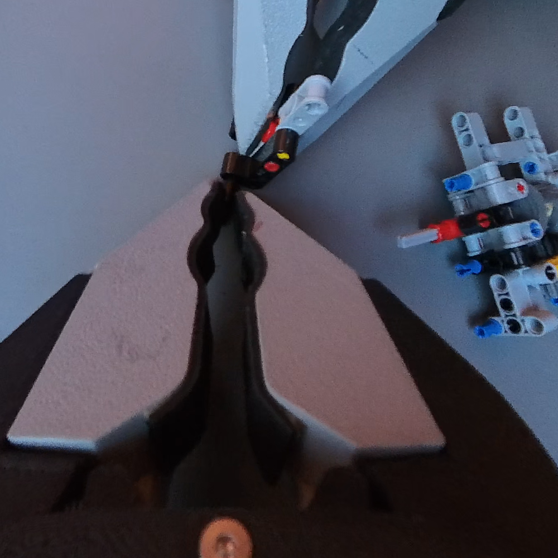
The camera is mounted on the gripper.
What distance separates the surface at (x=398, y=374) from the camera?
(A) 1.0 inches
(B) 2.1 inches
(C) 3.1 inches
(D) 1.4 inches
C
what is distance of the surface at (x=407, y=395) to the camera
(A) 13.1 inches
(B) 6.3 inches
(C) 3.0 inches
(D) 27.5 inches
C
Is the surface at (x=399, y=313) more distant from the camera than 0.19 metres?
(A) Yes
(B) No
B
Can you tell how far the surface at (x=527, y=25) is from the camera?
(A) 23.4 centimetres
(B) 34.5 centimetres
A
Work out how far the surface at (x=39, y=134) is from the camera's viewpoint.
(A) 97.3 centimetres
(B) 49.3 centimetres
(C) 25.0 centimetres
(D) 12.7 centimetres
D
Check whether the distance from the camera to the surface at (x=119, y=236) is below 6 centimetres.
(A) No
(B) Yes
A
